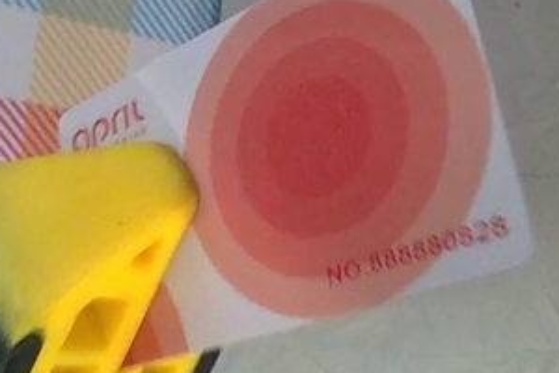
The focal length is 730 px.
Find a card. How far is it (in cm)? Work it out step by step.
Pixel: (330, 116)
Endpoints: (249, 9), (340, 313)
Size in pixels = sqrt((340 - 249)**2 + (313 - 9)**2) = 317 px
Real size ~ 5.1 cm
Distance from the camera = focal length * real size / size in pixels = 730 * 5.1 / 317 = 11.7 cm
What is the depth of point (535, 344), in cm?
28.6
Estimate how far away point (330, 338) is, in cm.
43.4
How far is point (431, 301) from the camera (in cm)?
35.1
